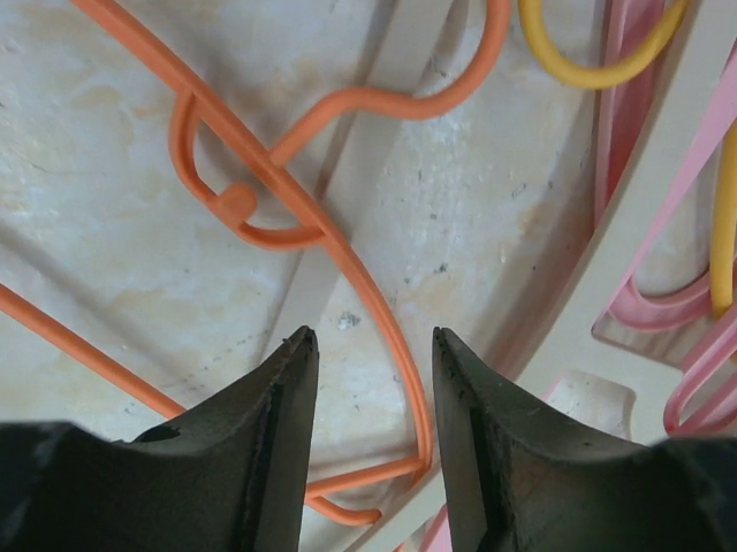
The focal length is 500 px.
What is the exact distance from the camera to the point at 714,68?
0.523 ft

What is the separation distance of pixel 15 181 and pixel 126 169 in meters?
0.03

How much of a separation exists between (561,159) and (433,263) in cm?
6.3

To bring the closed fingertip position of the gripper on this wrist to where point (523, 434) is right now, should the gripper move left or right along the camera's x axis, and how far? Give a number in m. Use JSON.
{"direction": "right", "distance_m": 0.021}

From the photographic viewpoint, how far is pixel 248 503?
0.229ft

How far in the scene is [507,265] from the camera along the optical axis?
20.6 cm

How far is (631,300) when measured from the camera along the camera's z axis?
8.71 inches

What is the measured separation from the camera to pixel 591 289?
0.19m

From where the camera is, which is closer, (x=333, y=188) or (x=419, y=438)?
(x=333, y=188)

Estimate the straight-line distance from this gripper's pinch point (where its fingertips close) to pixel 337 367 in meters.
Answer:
0.07

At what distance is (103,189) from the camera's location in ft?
0.54

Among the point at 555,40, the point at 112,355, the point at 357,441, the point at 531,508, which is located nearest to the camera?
the point at 531,508

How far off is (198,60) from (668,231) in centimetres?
19.9

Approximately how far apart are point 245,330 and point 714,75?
0.617 feet

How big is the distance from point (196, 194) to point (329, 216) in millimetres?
47

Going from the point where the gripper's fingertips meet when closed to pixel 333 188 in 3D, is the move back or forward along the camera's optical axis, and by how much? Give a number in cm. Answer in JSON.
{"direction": "forward", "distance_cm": 2.9}

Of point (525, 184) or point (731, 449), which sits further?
point (525, 184)

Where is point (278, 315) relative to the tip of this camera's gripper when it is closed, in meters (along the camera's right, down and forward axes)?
(-0.037, -0.004, 0.047)

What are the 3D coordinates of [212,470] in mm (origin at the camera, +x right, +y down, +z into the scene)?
(-17, 22, 55)

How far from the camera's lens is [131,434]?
0.21 meters

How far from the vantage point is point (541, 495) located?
2.06 inches

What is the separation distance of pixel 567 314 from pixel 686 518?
0.17 m

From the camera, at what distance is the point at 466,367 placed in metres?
0.11

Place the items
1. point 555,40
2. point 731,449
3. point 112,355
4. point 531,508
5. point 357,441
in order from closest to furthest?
point 731,449 < point 531,508 < point 555,40 < point 112,355 < point 357,441

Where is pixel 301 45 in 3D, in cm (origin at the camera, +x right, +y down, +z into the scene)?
(-2.1, -7.2, 15.6)

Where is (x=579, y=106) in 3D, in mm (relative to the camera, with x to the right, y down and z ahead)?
(78, -63, 182)

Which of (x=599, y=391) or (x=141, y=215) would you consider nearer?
(x=141, y=215)
